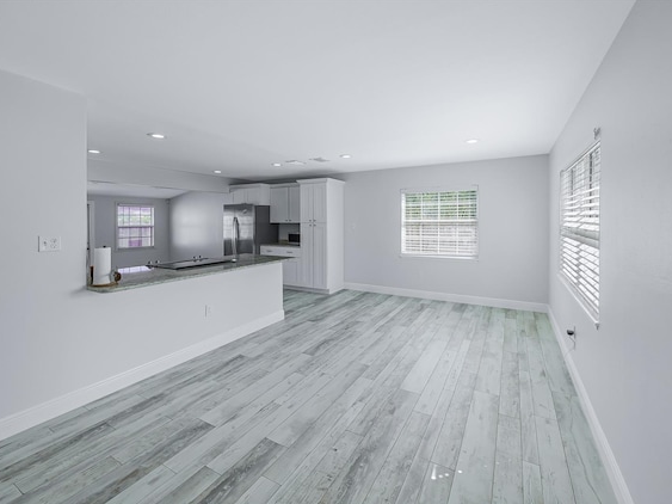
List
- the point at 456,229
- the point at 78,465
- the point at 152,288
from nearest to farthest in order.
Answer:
the point at 78,465
the point at 152,288
the point at 456,229

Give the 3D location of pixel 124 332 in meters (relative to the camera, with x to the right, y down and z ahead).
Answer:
(-1.79, 0.69, 2.90)

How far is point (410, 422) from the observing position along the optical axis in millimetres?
2253

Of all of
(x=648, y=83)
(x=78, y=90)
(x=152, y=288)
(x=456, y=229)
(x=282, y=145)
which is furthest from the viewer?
(x=456, y=229)

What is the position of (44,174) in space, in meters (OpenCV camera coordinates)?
(-2.02, -0.54, 2.41)

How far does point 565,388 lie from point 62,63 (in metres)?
4.30

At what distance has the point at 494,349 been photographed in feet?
11.4

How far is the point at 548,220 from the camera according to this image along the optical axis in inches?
182

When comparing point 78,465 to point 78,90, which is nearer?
point 78,465

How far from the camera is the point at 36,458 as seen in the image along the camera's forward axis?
2.04m

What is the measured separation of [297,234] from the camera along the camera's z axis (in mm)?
7138

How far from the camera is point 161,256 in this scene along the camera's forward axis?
914cm

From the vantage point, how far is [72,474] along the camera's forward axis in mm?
1887

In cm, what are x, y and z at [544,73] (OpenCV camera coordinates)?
(143, -122, 215)

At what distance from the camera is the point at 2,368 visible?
88.6 inches

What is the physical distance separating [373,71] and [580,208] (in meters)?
2.13

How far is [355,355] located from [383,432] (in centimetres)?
129

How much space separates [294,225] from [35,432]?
5.49 metres

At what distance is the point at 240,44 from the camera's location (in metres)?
1.89

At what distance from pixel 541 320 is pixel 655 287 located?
142 inches

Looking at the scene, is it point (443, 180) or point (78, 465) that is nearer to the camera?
point (78, 465)

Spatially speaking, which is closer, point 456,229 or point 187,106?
point 187,106

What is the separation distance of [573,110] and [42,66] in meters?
4.03
